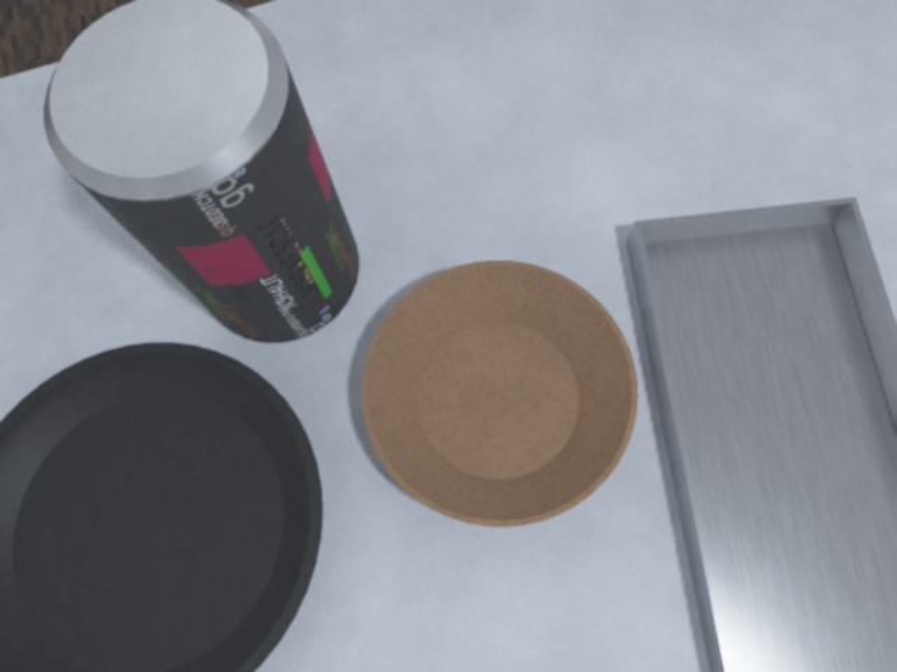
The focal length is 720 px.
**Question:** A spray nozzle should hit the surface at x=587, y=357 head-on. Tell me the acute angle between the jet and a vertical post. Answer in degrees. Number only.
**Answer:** 47

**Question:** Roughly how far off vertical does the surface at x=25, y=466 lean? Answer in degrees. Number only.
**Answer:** 55

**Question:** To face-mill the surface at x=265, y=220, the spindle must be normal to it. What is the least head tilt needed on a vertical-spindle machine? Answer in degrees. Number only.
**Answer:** 90

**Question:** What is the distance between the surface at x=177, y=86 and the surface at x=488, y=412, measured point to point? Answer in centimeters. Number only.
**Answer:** 15.3

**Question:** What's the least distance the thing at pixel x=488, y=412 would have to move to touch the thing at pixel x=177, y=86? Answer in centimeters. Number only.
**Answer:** 2.3

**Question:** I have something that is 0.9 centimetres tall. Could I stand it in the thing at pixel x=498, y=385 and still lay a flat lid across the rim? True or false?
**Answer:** true

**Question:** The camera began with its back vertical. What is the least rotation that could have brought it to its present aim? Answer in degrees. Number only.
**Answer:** 71

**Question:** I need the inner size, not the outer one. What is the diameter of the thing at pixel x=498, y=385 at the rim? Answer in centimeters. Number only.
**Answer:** 9.4

